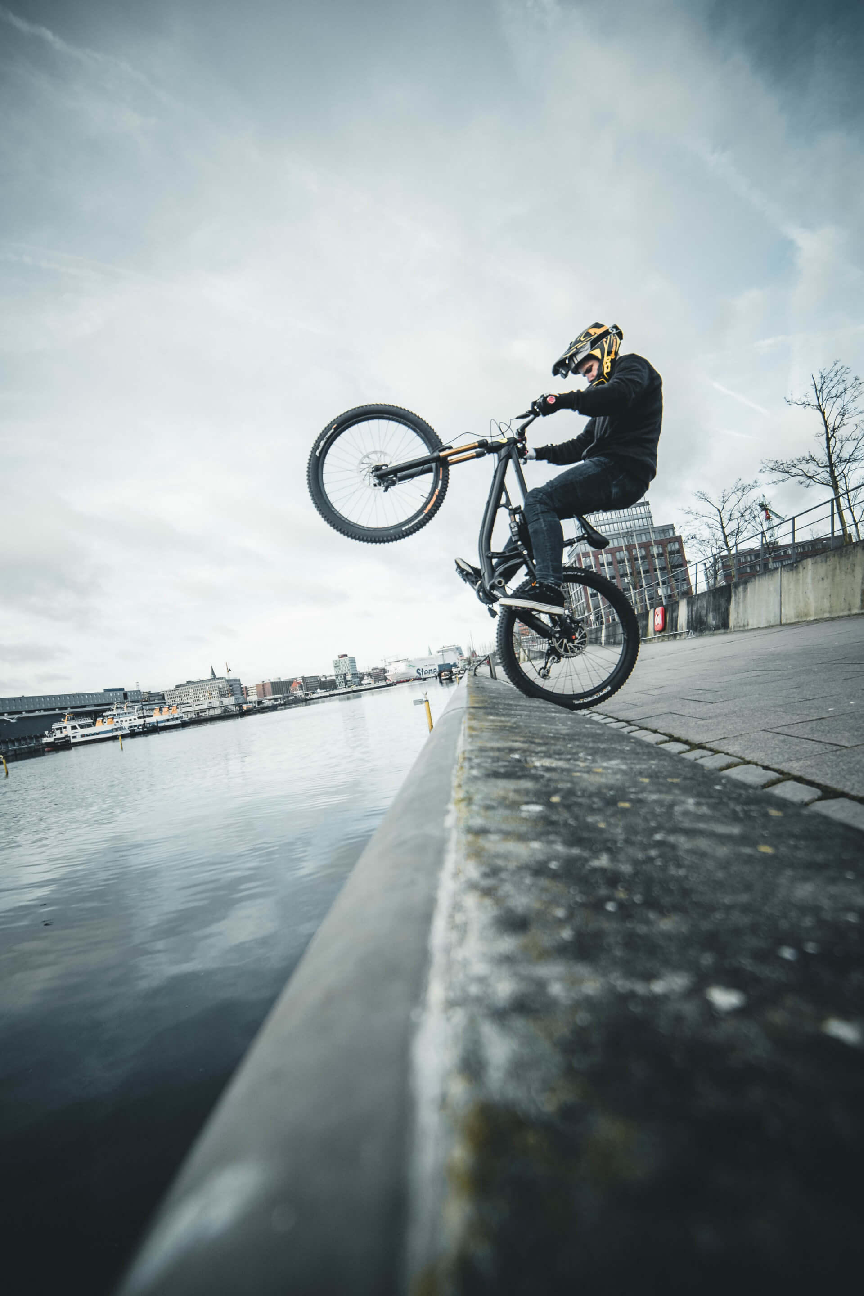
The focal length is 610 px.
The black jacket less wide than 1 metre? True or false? true
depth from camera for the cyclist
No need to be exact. roughly 2.8 metres
